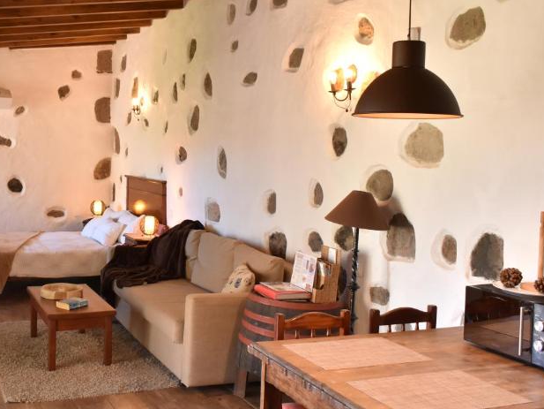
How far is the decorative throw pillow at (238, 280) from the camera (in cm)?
453.1
